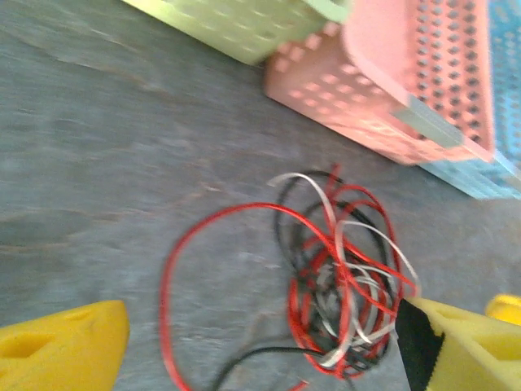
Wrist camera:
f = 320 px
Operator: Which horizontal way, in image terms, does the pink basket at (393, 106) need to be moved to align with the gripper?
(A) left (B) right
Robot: A
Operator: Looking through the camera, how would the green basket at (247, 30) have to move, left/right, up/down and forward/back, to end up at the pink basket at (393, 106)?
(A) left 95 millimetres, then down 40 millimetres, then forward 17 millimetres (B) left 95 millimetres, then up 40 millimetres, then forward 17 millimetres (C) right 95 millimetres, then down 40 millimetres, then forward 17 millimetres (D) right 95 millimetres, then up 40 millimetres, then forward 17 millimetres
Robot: C
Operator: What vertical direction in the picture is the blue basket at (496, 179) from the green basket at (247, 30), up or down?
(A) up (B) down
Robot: B
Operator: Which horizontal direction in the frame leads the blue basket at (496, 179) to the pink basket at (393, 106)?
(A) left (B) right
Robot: A
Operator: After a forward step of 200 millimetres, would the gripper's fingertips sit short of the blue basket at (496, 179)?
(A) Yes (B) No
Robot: A
